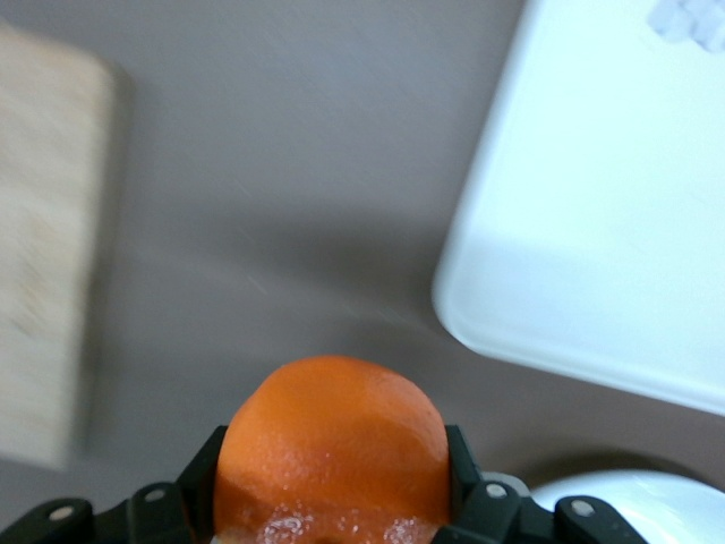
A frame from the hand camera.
Operator: Which is nearest the camera out of the point at x=536, y=59 and the point at x=295, y=294? Reply in plain English.
Robot: The point at x=536, y=59 is nearer.
Operator: What is the distance between the camera and the point at x=596, y=88 in metres? Reply in plain English.
Robot: Roughly 0.22 metres.
Operator: The point at x=564, y=377 and the point at x=393, y=95: which of them is farther from the lens? Reply in plain English.
Robot: The point at x=564, y=377, I'd say.
Operator: How far would I have to move to get from the point at x=205, y=132 to the point at x=651, y=226 in a straight line in metres? Reply in plain English.
Robot: The distance is about 0.25 metres.
Operator: The point at x=651, y=226 is how far from the camera in metres? Reply in plain English.
Robot: Around 0.24 metres.
Operator: How much is the distance from the point at x=536, y=59 to the point at x=393, y=95 in metres? Reply in plain English.
Robot: Straight line: 0.07 metres.
Operator: At what distance from the camera does the point at x=205, y=132 appear in metres? Reply in plain English.
Robot: 0.23 metres from the camera.
